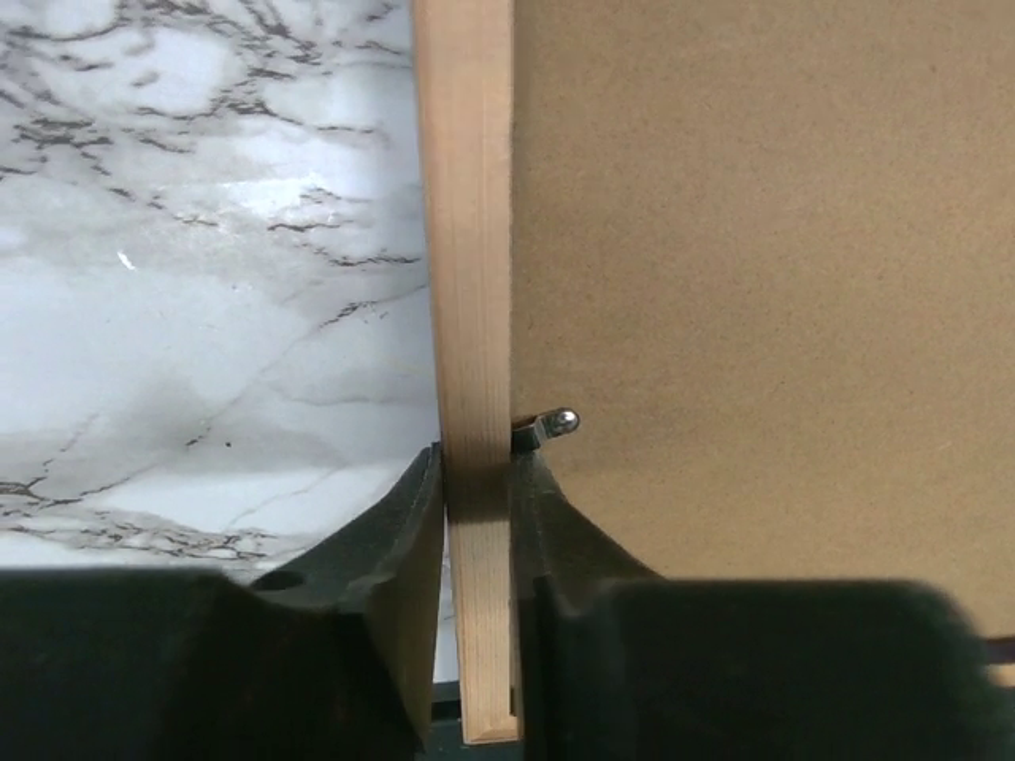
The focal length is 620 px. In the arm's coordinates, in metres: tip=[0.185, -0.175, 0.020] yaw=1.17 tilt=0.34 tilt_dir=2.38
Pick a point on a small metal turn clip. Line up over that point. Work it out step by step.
Small metal turn clip: at (562, 420)
Where the gripper would land: (485, 466)
Gap right in the picture ≈ 0.019 m
Gap up in the picture ≈ 0.011 m
Picture right, in the arm's axes = (cos(yaw), sin(yaw)) = (cos(1.17), sin(1.17)) = (0.390, 0.921)
Picture up, in the arm's axes = (-sin(yaw), cos(yaw)) = (-0.921, 0.390)
Move = gap right * picture right + gap up * picture up = 0.019 * (0.390, 0.921) + 0.011 * (-0.921, 0.390) = (-0.003, 0.022) m
Goal = tip + move = (0.185, -0.175) + (-0.003, 0.022) = (0.182, -0.153) m
Distance to move = sqrt((-0.003)^2 + 0.022^2) = 0.022 m
Lined up before the move (within 0.02 m)? 0.022 >= 0.02, so no
